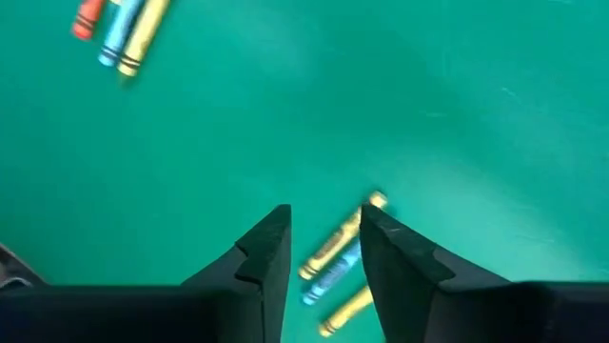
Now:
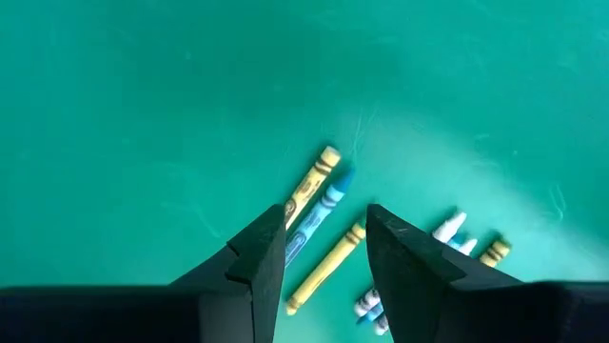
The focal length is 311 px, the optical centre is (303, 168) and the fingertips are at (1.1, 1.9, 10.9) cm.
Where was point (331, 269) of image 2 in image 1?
[367, 299]
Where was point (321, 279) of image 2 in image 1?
[357, 308]
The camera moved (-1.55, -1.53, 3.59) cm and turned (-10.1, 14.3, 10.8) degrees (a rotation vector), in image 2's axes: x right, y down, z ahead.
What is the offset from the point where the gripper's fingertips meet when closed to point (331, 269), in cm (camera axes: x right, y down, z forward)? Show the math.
Same point in image 1: (367, 299)
Lens distortion: small
Corrected for the turn = (367, 299) rotated by (10.1, -14.3, -10.8) degrees = (304, 230)
Shift in y = 230 - 269 = -39 px
Pixels from centre = 230 - 168 = 62 px
Depth = (focal length * move down - pixels from centre * move ahead) / shift = (311 * (-1.53) - 62 * 3.59) / (-39) = (-475.83 - 222.58) / (-39) = -698.41 / (-39) = 17.9 cm
Right of the camera = (x - centre x) * depth / focal length = (331 - 303) * 17.9 / 311 = 1.6 cm
Down from the camera = (y - centre y) * depth / focal length = (269 - 168) * 17.9 / 311 = 5.8 cm
Offset = (right, down, depth) - fingertips = (1.6, 5.8, 17.9) - (1.1, 1.9, 10.9) = (0.5, 3.9, 7.0) cm
Between the fingers? no
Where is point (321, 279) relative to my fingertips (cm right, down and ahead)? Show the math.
Same point in image 1: (357, 308)
Lens distortion: small
Corrected for the turn = (357, 308) rotated by (10.1, -14.3, -10.8) degrees = (297, 240)
Shift in y = 240 - 279 = -39 px
Pixels from centre = 240 - 168 = 72 px
Depth = (focal length * move down - pixels from centre * move ahead) / shift = (311 * (-1.53) - 72 * 3.59) / (-39) = (-475.83 - 258.48) / (-39) = -734.31 / (-39) = 18.8 cm
Right of the camera = (x - centre x) * depth / focal length = (321 - 303) * 18.8 / 311 = 1.1 cm
Down from the camera = (y - centre y) * depth / focal length = (279 - 168) * 18.8 / 311 = 6.7 cm
Offset = (right, down, depth) - fingertips = (1.1, 6.7, 18.8) - (1.1, 1.9, 10.9) = (0.0, 4.8, 7.9) cm
Between the fingers? no
